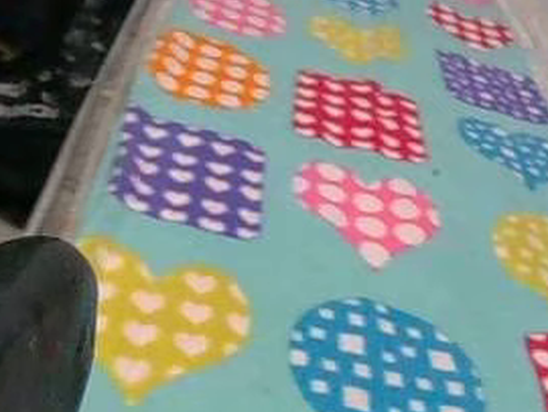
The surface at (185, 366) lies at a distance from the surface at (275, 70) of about 41.5 cm.
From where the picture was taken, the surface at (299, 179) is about 67.0 cm away.
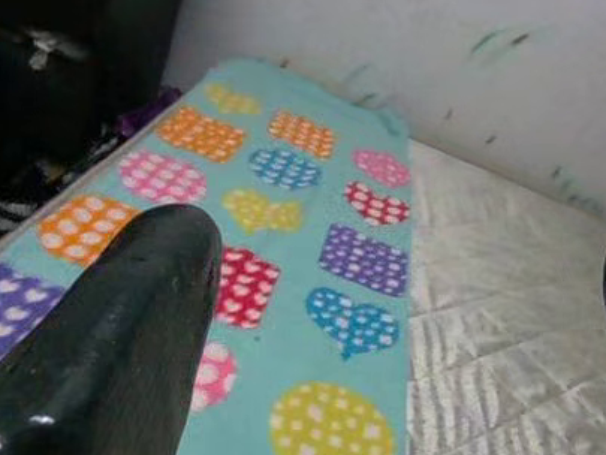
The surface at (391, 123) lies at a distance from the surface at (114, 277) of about 130.6 cm.
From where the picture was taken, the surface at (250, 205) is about 89.9 cm away.
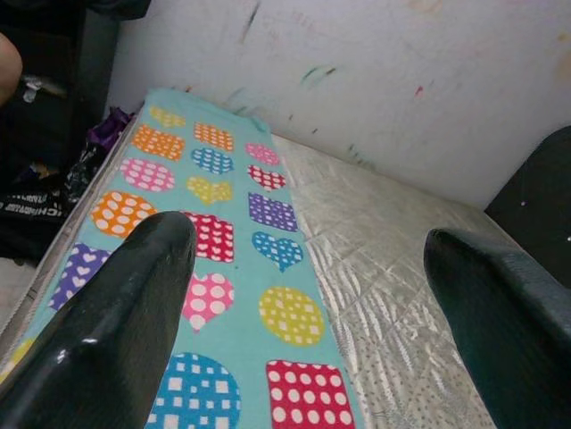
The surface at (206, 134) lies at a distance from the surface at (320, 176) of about 41.3 cm.
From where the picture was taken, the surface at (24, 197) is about 95.7 cm away.
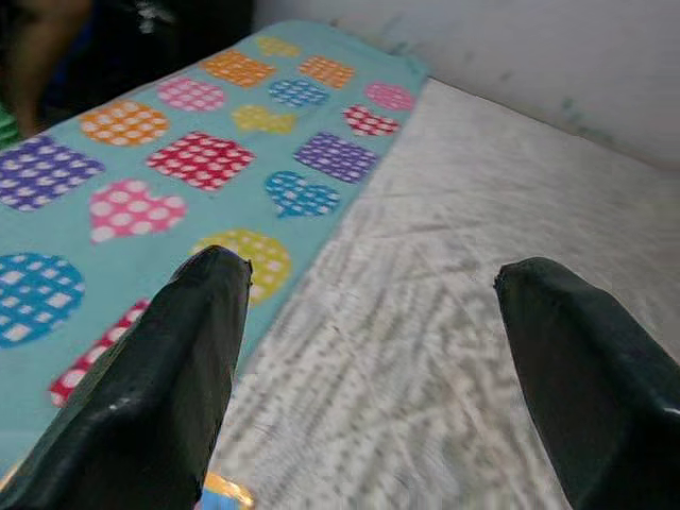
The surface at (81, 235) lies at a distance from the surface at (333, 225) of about 33.2 cm.
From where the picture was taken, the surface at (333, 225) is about 65.8 cm away.
